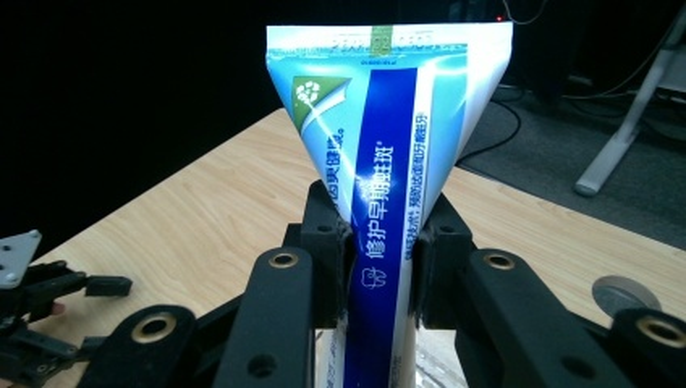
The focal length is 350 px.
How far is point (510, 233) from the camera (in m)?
0.369
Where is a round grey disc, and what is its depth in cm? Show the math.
Position in the image: (618, 293)
Endpoints: (595, 299), (649, 289)
Span in pixels = √((649 - 595)² + (299 - 289)²) = 55 px
Physical span ≈ 4.6 cm
Depth = focal length × physical span / span in pixels = 350 × 4.6 / 55 = 29.3 cm
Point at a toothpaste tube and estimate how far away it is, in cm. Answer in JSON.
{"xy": [387, 170], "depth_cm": 7.9}
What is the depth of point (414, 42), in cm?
7.5
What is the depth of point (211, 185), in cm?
49.8
